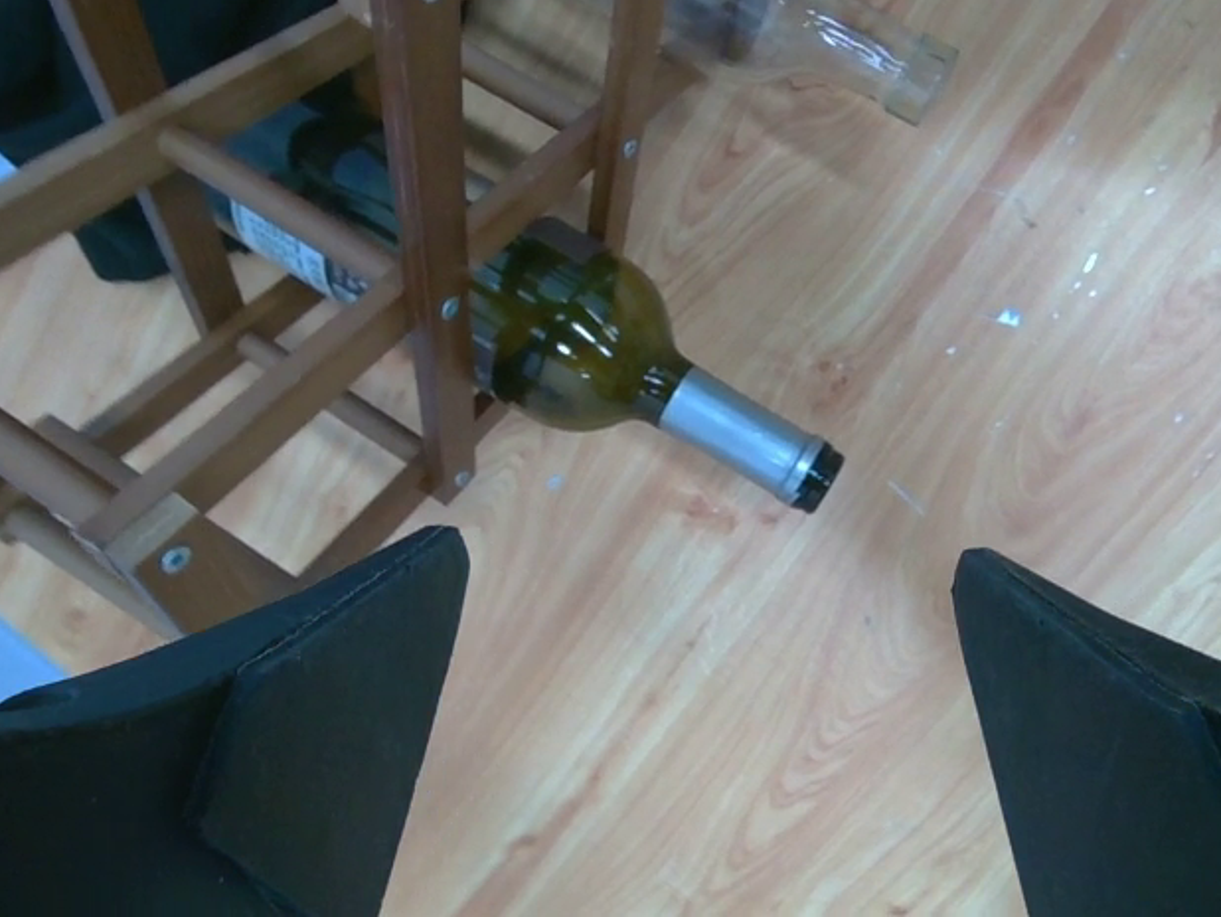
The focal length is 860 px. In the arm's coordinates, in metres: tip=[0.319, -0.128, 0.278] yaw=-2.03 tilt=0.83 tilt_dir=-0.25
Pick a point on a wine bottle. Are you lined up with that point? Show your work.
Wine bottle: pixel (581, 362)
Where the gripper would land if lowered straight down: (819, 473)
Gap right in the image: about -0.087 m
Gap up in the image: about 0.039 m
Image right, in the arm's axes = (cos(yaw), sin(yaw)) = (cos(-2.03), sin(-2.03)) = (-0.443, -0.896)
Image up, in the arm's axes = (-sin(yaw), cos(yaw)) = (0.896, -0.443)
Move = gap right * image right + gap up * image up = -0.087 * (-0.443, -0.896) + 0.039 * (0.896, -0.443) = (0.073, 0.061) m
New position = tip + move = (0.319, -0.128) + (0.073, 0.061) = (0.392, -0.067) m
Length of the move = sqrt(0.073^2 + 0.061^2) = 0.095 m
Lined up (within 0.02 m)? 0.095 >= 0.02, so no
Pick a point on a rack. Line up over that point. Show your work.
Rack: pixel (40, 481)
Where the gripper would land if lowered straight down: (819, 473)
Gap right in the image: about -0.168 m
Gap up in the image: about 0.006 m
Image right, in the arm's axes = (cos(yaw), sin(yaw)) = (cos(-2.03), sin(-2.03)) = (-0.443, -0.896)
Image up, in the arm's axes = (-sin(yaw), cos(yaw)) = (0.896, -0.443)
Move = gap right * image right + gap up * image up = -0.168 * (-0.443, -0.896) + 0.006 * (0.896, -0.443) = (0.080, 0.148) m
New position = tip + move = (0.319, -0.128) + (0.080, 0.148) = (0.399, 0.020) m
Length of the move = sqrt(0.080^2 + 0.148^2) = 0.168 m
Lined up before moving (within 0.02 m)? 0.168 >= 0.02, so no
